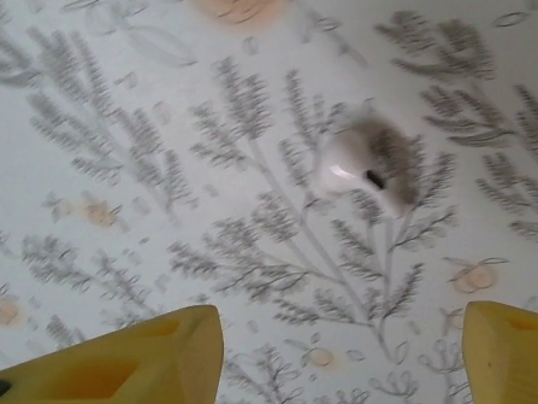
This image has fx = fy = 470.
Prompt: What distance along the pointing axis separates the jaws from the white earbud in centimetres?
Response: 4.6 centimetres more.

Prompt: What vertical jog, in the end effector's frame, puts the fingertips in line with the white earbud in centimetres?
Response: Move 1.2 centimetres up.

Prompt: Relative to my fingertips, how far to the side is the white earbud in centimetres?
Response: Maybe 0.2 centimetres to the right.

